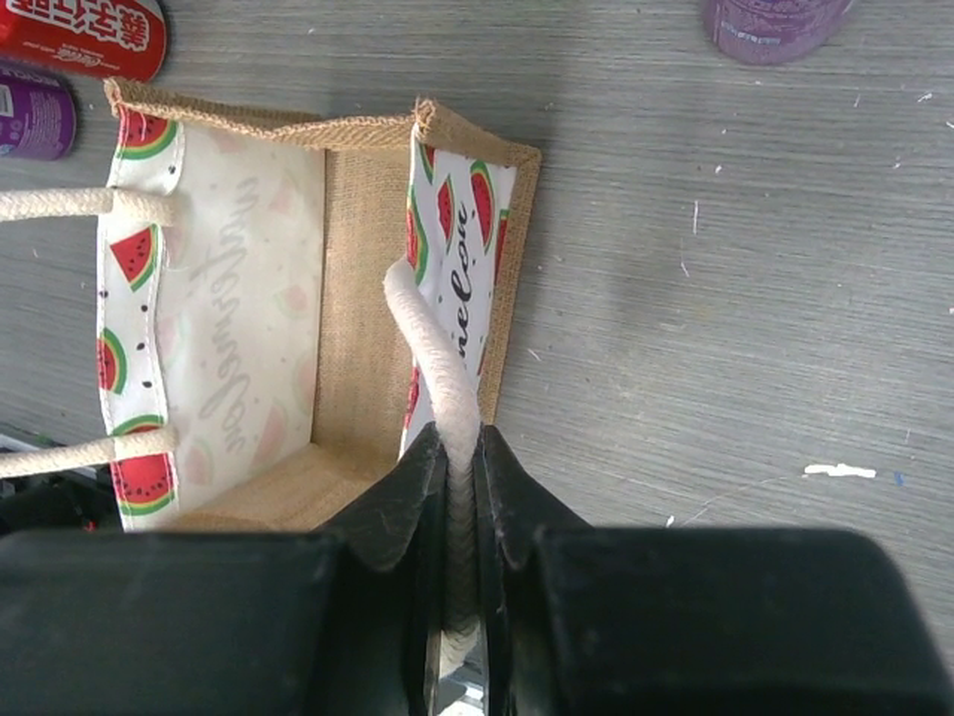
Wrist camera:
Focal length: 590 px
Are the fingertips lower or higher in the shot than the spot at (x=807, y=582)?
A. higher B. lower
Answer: A. higher
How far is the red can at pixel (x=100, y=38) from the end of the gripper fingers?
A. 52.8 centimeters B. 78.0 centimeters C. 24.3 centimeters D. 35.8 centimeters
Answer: D. 35.8 centimeters
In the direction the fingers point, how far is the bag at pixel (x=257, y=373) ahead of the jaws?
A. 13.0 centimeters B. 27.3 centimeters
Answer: A. 13.0 centimeters
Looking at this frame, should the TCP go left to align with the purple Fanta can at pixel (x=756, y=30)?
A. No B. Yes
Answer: A. No
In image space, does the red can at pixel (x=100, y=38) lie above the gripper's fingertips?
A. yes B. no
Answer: A. yes
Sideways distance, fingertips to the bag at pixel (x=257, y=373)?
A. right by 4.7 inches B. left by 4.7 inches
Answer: B. left by 4.7 inches
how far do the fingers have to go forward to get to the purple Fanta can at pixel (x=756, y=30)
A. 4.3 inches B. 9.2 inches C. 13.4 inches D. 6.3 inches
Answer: D. 6.3 inches
